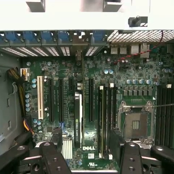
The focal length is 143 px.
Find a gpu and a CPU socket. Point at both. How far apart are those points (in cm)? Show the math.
Gpu: pixel (78, 119), depth ≈ 22.6 cm
CPU socket: pixel (136, 122), depth ≈ 30.1 cm
Offset in the image plane ≈ 12.6 cm
Depth offset = 30.1 - 22.6 = 7.5 cm
Total distance = √(offset in the image plane² + depth offset²) = √(12.6² + 7.5²) = 14.7 cm
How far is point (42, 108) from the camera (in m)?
0.281
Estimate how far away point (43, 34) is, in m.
0.165
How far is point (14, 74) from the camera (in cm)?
22.1
